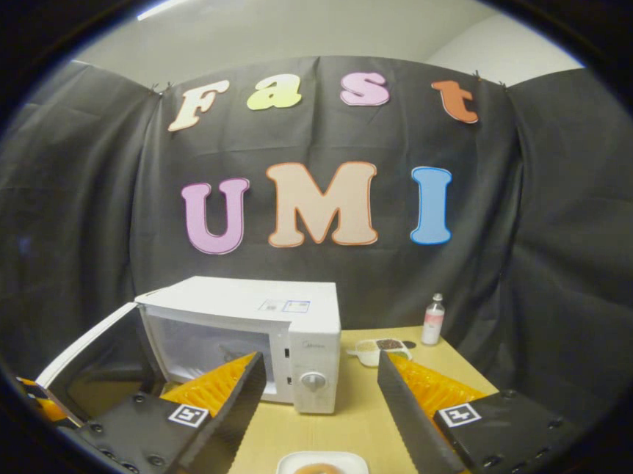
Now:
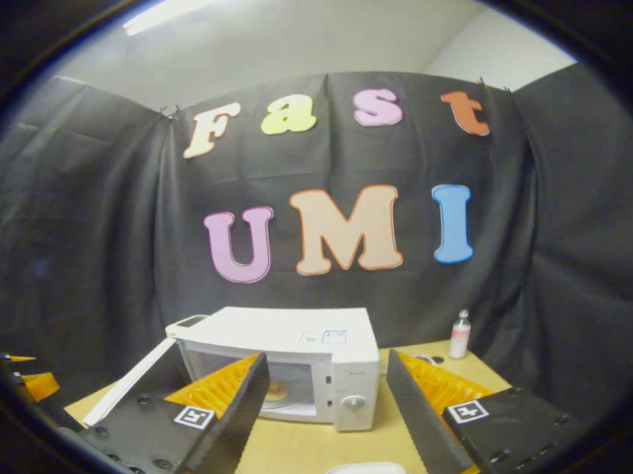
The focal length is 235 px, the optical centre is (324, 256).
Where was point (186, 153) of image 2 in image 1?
[171, 127]
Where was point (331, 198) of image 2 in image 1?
[308, 171]
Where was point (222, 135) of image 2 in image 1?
[208, 110]
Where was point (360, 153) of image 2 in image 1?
[342, 131]
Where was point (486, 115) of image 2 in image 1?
[476, 105]
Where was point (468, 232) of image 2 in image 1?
[446, 216]
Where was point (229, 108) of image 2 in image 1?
[218, 85]
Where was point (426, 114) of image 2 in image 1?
[413, 98]
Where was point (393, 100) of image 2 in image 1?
[381, 83]
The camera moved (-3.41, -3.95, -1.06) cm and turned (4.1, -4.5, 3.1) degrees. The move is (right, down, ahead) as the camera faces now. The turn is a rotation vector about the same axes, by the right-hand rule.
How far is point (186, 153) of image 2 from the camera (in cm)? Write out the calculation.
Match in image 1: (171, 127)
Lens distortion: too large to triangulate
Depth by eye: about 84.1 cm
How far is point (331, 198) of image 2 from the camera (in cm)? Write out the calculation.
Match in image 1: (308, 171)
Lens distortion: too large to triangulate
Depth by eye: about 80.9 cm
